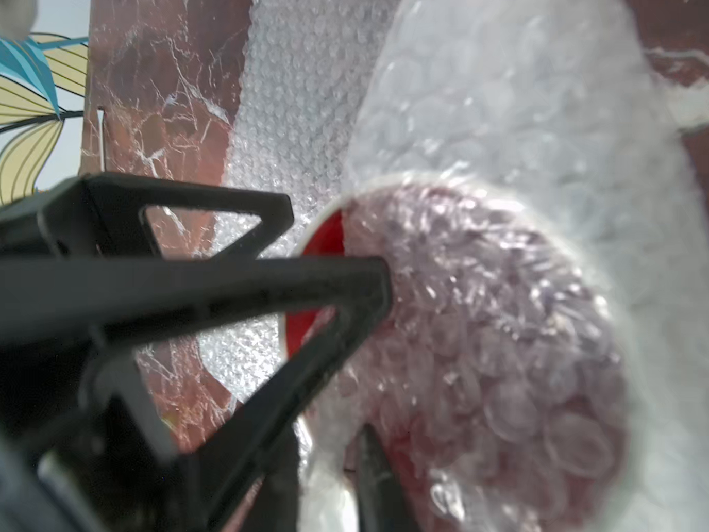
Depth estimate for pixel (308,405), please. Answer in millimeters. 86 mm or so.
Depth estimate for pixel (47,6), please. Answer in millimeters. 390 mm or so.
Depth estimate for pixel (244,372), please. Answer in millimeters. 255 mm or so.
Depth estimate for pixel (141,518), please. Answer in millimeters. 65 mm or so.
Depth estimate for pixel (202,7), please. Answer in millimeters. 247 mm or so.
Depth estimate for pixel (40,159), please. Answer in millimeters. 454 mm or so.
